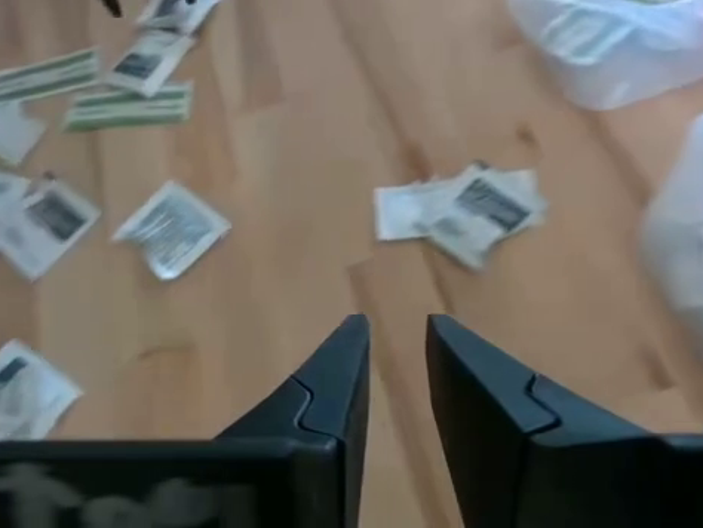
the long green-striped strip at x=82, y=55 lateral side relative to the gripper: left
the white printed packet at x=177, y=226 left or right of hand: left
jaw tips to the white printed packet at x=177, y=226 forward along the tool axis: 18.0 cm
fingertip plane to the long green-striped strip at x=82, y=55: 29.1 cm
gripper-frame up/down to the long green-striped strip at x=82, y=55: up by 7.2 cm
